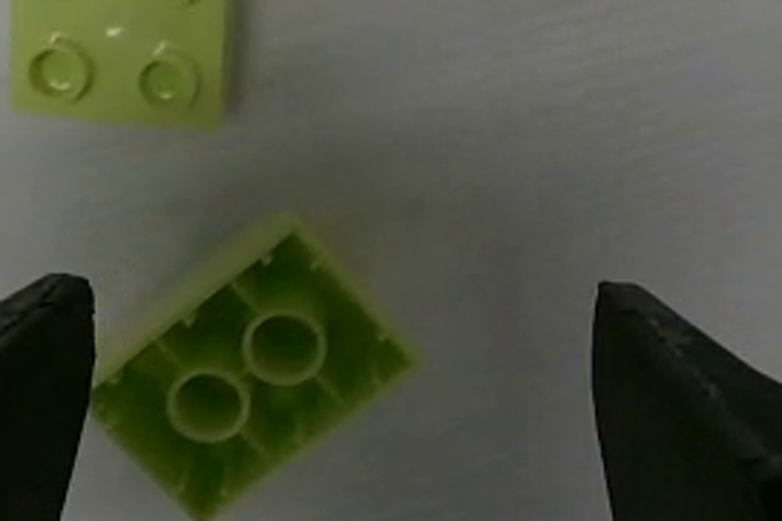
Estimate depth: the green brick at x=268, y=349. 18.1 centimetres
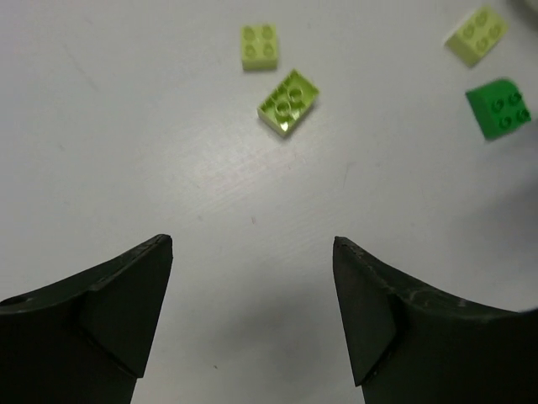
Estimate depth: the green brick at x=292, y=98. 28.8 centimetres
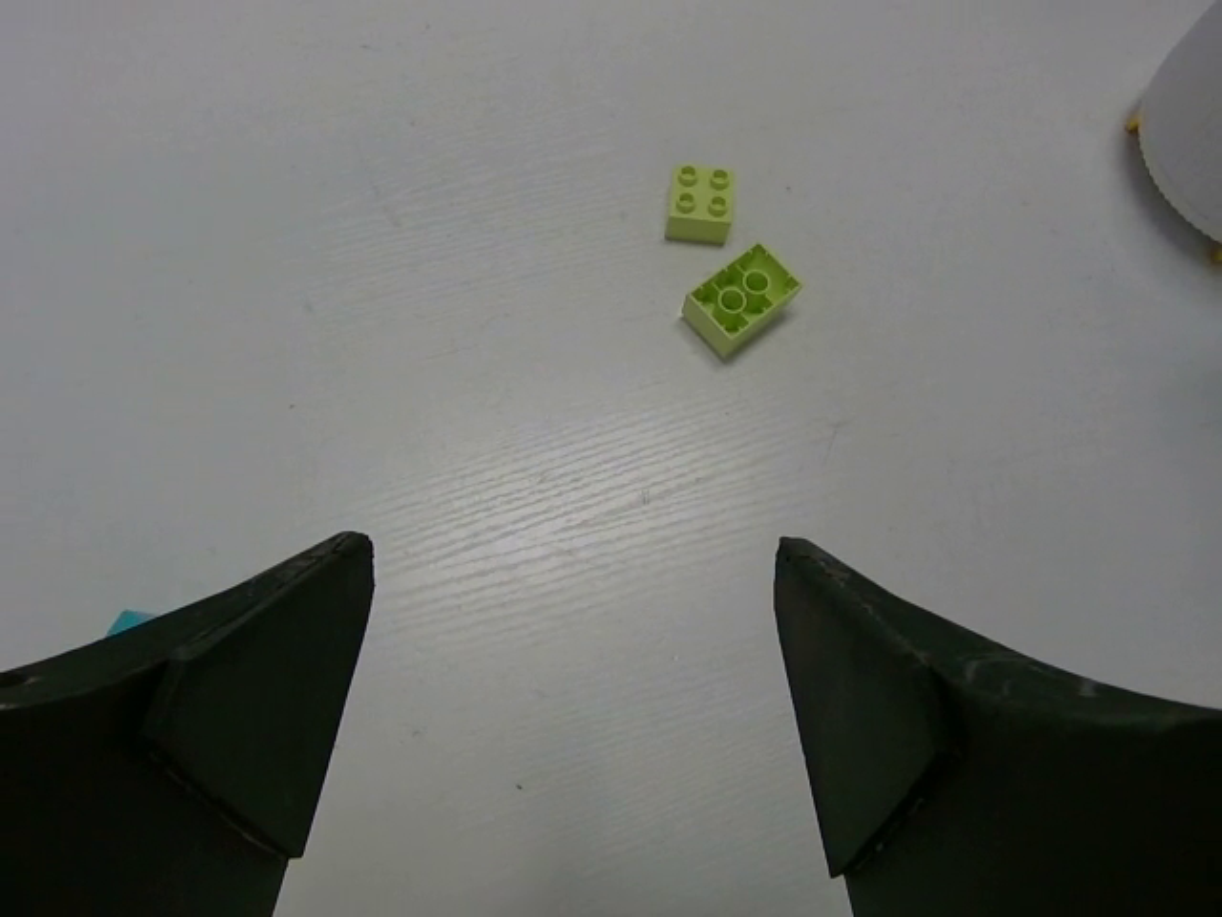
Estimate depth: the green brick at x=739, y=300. 35.9 centimetres
